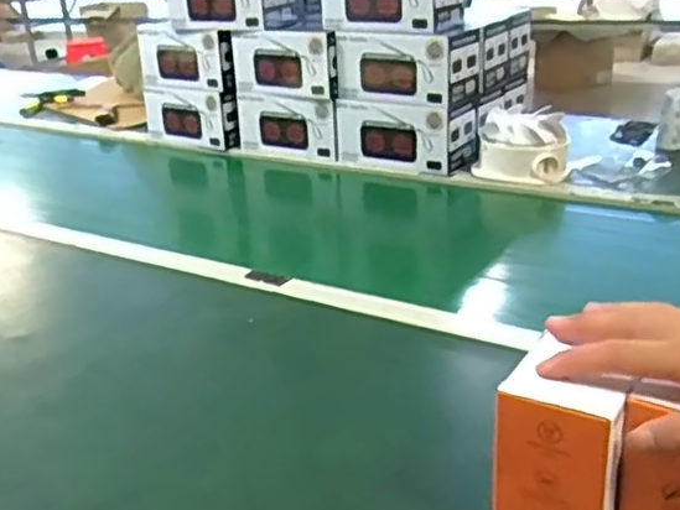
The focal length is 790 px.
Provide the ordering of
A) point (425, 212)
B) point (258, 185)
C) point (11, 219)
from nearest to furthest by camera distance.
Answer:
point (11, 219) < point (425, 212) < point (258, 185)

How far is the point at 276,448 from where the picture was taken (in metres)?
0.576

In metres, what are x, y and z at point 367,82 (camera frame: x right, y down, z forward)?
(0.041, -0.258, 1.184)

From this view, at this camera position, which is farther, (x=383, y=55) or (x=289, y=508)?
(x=383, y=55)

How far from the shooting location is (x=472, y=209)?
117.0 centimetres

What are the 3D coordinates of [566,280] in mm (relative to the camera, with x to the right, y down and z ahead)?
(326, 36, 1142)

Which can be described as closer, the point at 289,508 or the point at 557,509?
the point at 557,509

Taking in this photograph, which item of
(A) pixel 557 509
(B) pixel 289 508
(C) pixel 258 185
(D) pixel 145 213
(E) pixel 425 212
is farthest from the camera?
(D) pixel 145 213

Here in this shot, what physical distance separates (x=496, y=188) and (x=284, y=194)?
0.368 m

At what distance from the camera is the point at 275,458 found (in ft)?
1.850

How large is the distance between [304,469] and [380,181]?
717 millimetres

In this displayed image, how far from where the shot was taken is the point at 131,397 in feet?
2.077

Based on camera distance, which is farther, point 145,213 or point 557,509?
point 145,213

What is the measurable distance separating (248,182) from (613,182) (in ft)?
1.940

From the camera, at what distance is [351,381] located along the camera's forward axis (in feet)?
2.122

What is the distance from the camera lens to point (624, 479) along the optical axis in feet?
1.433

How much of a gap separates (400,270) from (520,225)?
220 millimetres

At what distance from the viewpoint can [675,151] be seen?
1228 mm

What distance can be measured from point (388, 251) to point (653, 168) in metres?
0.411

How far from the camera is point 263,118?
4.254ft

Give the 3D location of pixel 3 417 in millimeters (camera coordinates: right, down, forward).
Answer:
(-265, 128, 624)

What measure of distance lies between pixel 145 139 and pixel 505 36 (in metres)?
0.656

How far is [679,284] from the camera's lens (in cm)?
104.9
